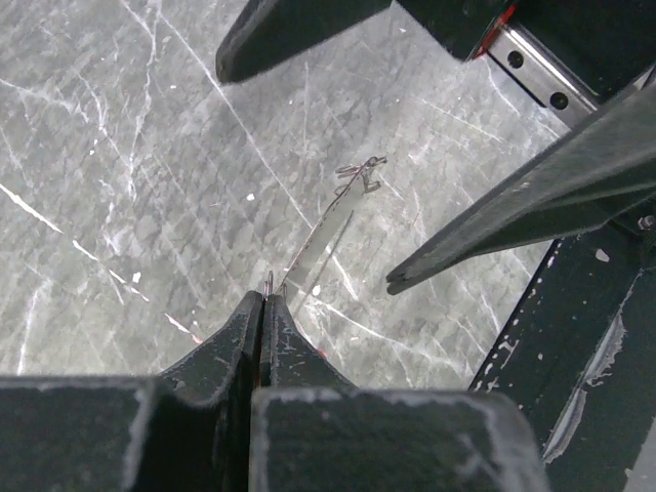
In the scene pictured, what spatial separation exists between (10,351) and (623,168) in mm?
381

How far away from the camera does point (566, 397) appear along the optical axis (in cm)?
34.1

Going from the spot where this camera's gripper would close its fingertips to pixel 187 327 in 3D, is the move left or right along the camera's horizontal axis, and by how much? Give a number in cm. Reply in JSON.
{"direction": "left", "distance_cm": 8.7}

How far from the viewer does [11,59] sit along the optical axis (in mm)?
384

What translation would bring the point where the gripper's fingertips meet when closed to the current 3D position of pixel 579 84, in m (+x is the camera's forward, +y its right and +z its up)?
(0.000, 0.100, 0.070)

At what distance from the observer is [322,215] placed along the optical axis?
367 mm

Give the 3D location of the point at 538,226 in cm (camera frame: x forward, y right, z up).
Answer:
(13.6, 6.1, 0.6)

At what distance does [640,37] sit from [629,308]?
0.29 metres

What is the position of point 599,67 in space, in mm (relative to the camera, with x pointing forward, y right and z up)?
(148, 85, 56)

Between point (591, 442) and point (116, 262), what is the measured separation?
0.38 meters

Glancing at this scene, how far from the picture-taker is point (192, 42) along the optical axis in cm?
40.6

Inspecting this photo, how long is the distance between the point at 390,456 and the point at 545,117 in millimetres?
447

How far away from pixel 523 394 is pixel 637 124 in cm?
28.8

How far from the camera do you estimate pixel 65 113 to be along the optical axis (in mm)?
372

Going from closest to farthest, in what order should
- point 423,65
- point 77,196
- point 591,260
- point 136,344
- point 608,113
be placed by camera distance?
1. point 608,113
2. point 136,344
3. point 77,196
4. point 591,260
5. point 423,65

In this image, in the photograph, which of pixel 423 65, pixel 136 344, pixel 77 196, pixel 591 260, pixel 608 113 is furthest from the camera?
pixel 423 65

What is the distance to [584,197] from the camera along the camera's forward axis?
0.13 m

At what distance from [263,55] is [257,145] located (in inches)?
9.77

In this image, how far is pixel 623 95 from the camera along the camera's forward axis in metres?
0.10

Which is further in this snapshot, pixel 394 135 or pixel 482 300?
pixel 394 135

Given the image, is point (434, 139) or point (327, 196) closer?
point (327, 196)

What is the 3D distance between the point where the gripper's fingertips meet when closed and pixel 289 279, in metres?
0.20

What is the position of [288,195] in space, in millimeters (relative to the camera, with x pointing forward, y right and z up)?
(369, -34, 42)

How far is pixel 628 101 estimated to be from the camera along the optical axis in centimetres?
9.7

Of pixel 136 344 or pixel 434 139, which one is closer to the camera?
pixel 136 344

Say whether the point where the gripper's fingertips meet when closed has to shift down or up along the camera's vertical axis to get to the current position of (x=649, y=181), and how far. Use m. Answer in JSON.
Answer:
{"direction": "up", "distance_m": 0.035}

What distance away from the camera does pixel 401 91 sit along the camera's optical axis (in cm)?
41.0
